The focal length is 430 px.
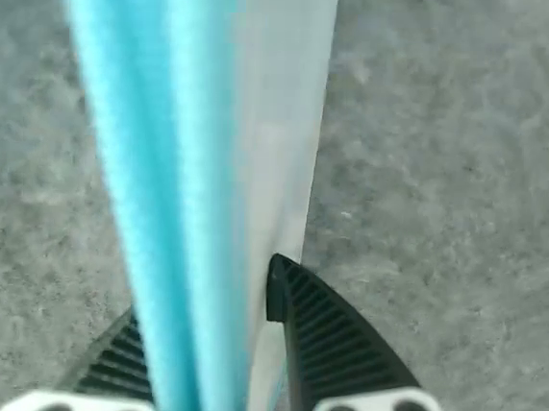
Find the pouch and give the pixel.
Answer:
(192, 109)

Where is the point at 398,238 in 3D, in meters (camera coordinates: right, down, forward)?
(0.052, 0.014, 0.181)

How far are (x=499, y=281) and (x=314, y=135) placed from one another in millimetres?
108

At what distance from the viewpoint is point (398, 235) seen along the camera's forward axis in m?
0.181

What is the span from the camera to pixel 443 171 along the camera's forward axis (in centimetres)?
17.0

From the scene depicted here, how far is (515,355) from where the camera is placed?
0.684 ft

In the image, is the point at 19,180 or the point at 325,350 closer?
the point at 325,350

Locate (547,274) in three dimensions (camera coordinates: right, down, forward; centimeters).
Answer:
(12.0, 3.0, 19.1)

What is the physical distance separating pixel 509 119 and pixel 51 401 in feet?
0.548

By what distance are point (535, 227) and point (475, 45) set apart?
81 mm

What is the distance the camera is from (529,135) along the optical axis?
0.165 metres

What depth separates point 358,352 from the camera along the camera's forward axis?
0.305 feet

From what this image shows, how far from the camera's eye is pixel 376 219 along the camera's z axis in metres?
0.177

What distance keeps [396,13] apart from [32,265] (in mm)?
171

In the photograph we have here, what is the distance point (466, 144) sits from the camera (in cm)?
16.6

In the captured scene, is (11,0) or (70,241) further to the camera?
(70,241)

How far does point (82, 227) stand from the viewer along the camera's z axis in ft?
0.574
